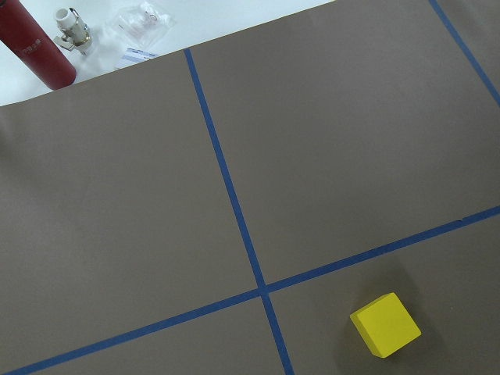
Along the viewing direction, how far away is the red bottle at pixel (34, 49)? (Unit: centimetres)
Answer:
61.4
gripper aperture needed for the yellow block at pixel (385, 323)? (Unit: centimetres)
Answer:
6.3
If I'm looking through this camera, how far away is the yellow block at pixel (385, 323)? (Unit: centimetres)
Answer:
39.0
